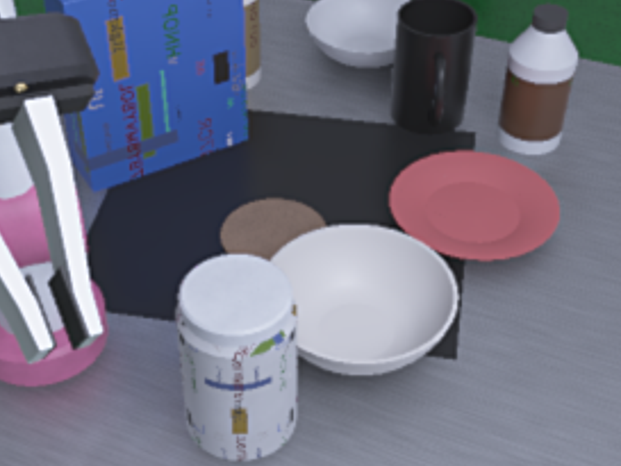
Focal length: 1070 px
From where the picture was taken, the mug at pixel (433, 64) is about 1010 millimetres away.
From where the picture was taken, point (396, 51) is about 1032 millimetres away.
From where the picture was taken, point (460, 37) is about 996 millimetres away.
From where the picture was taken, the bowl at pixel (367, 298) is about 887 millimetres away.
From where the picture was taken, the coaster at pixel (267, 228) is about 952 millimetres away.
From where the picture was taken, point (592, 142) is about 1059 millimetres away.
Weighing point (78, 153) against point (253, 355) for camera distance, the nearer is point (253, 355).
